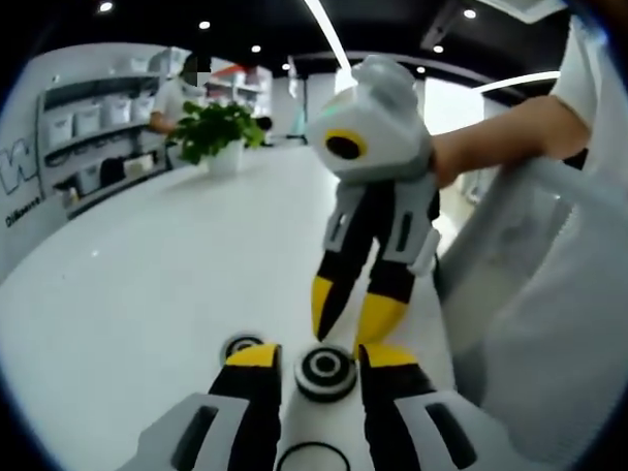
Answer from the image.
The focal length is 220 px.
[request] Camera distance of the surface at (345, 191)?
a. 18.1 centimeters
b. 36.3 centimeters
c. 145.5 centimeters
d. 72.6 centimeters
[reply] a
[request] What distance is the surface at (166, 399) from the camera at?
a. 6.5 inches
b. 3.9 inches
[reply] b
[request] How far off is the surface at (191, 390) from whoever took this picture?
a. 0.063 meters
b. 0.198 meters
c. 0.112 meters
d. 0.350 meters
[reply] c
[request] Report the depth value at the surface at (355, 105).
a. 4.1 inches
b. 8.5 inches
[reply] a
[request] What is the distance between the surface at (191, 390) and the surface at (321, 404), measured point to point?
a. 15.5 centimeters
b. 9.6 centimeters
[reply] b
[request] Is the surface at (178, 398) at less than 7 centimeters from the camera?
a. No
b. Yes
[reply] a
